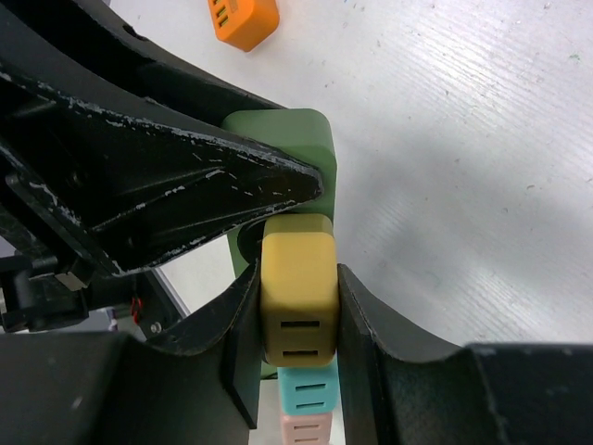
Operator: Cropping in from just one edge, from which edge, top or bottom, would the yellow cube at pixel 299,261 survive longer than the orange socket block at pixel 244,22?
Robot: Top.
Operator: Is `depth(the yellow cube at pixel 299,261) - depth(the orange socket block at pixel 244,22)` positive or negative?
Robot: Negative.
